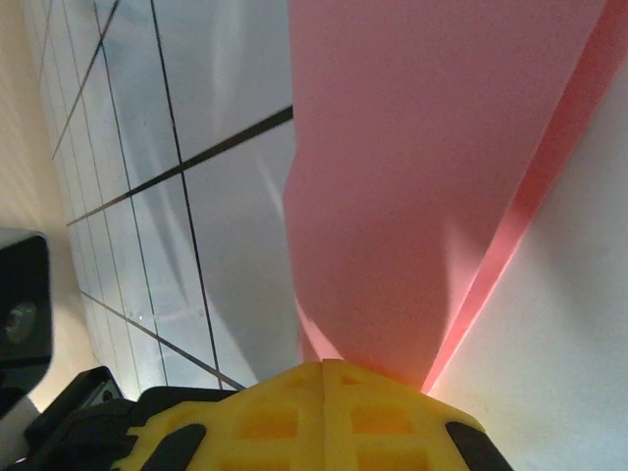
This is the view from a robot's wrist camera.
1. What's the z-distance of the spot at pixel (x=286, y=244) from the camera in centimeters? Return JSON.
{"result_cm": 12.1}
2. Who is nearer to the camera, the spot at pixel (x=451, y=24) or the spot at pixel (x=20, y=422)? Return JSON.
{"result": "spot at pixel (x=451, y=24)"}
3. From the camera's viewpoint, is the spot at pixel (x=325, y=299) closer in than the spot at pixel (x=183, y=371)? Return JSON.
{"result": true}
